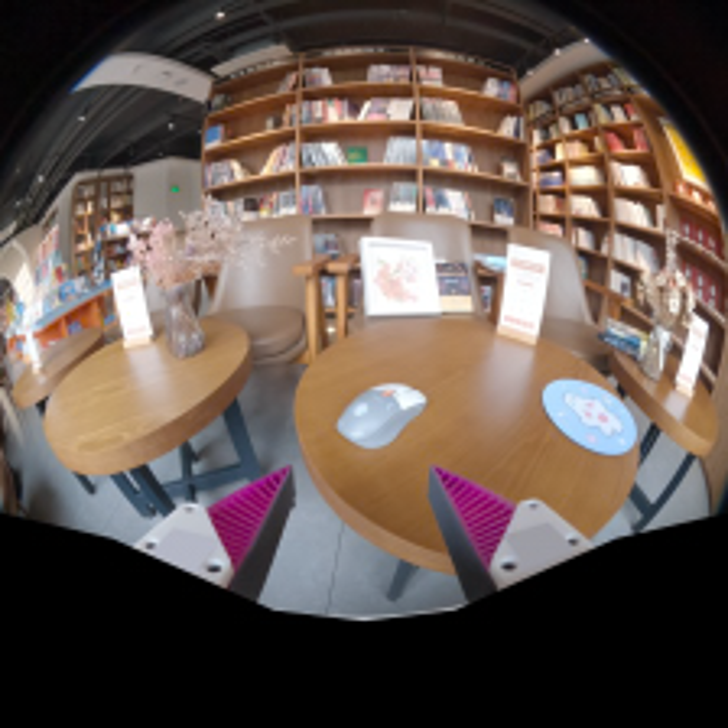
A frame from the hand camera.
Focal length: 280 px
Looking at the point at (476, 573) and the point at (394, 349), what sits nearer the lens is the point at (476, 573).
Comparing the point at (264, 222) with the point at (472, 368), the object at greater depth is the point at (264, 222).
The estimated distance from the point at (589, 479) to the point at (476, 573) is 297 mm.
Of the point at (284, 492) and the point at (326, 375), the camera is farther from the point at (326, 375).
